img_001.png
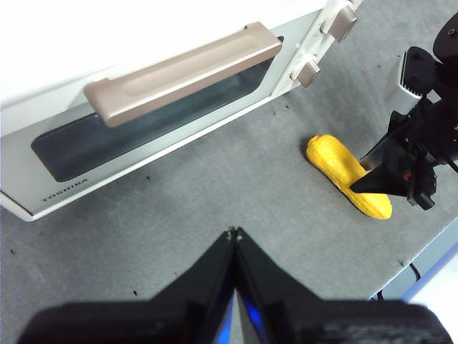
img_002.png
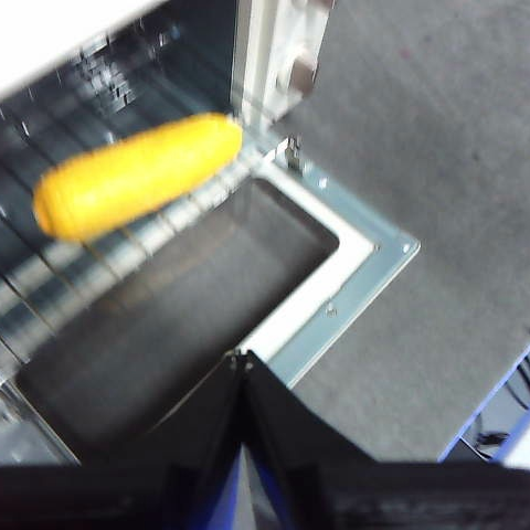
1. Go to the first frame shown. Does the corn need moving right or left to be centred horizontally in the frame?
left
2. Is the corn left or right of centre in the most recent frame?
left
